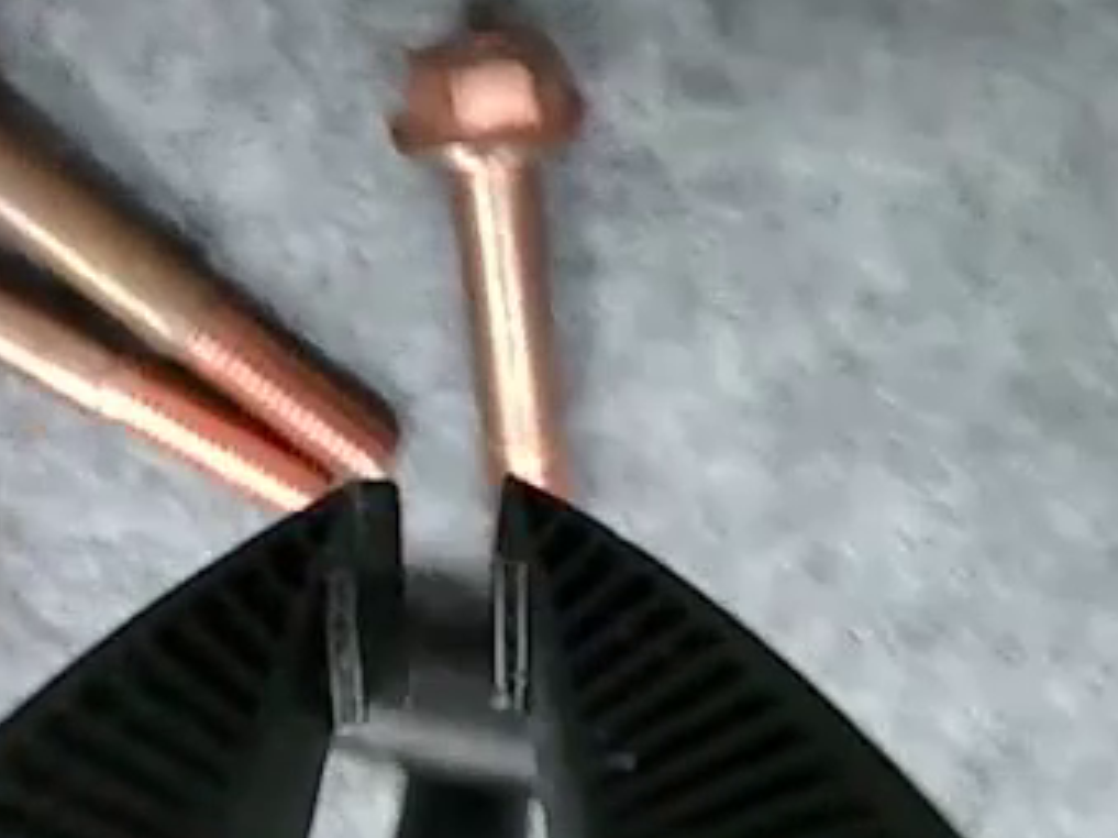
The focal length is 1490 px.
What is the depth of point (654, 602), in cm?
11.4
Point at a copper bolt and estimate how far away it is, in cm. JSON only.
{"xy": [489, 94], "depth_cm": 14.8}
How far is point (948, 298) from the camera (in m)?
0.159
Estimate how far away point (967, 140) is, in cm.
15.3
